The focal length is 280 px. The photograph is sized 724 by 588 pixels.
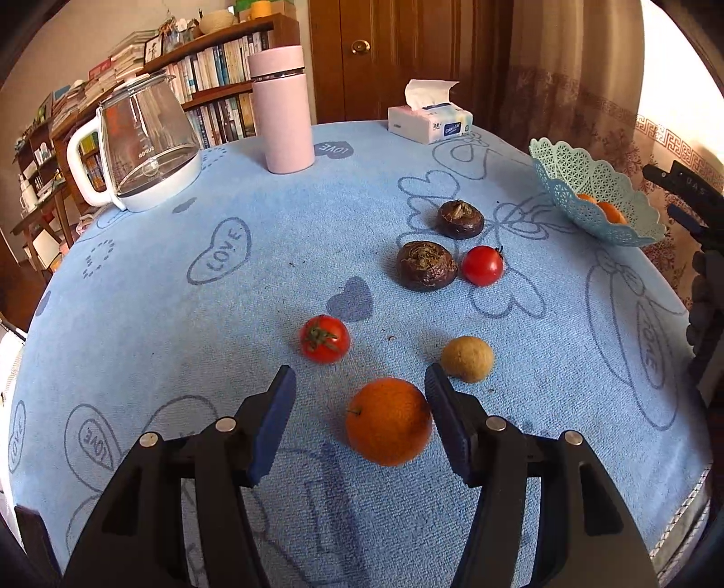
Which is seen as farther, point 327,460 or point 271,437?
point 327,460

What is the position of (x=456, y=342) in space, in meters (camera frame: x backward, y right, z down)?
(-0.139, 0.051, 0.023)

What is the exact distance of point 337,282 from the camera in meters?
0.193

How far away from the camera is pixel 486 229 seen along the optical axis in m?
0.231

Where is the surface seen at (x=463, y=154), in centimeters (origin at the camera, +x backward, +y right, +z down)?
(-34.7, 15.2, -21.0)

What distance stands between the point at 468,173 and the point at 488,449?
1.086 feet

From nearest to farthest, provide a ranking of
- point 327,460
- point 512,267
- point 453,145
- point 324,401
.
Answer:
point 327,460 < point 324,401 < point 512,267 < point 453,145

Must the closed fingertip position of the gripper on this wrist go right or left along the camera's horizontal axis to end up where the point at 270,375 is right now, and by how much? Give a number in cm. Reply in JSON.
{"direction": "left", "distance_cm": 5.0}

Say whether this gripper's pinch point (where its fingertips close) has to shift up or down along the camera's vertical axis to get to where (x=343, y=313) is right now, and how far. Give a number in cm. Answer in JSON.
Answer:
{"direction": "up", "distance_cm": 2.5}

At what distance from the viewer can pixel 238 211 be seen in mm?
256

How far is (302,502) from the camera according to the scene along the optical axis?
10.2 centimetres

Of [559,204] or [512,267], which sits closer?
[512,267]

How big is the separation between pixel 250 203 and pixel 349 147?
185 mm

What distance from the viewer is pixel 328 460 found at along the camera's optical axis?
0.383 feet

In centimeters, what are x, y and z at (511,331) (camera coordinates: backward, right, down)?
(-16.2, 9.9, 2.1)

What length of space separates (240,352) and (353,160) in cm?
27.9

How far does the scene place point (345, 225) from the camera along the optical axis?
235mm

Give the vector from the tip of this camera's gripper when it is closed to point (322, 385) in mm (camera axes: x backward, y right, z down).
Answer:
(-14, -20, 12)

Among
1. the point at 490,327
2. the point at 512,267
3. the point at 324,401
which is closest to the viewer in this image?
the point at 324,401

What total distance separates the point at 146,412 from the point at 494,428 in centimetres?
18.4

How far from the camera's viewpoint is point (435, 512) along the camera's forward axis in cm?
9.6

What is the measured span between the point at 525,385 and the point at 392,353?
84mm

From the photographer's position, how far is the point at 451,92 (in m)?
0.900

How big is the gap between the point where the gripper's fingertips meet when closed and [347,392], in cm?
1.9

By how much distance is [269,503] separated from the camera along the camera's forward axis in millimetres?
100

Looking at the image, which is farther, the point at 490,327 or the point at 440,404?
the point at 490,327

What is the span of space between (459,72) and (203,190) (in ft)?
3.754
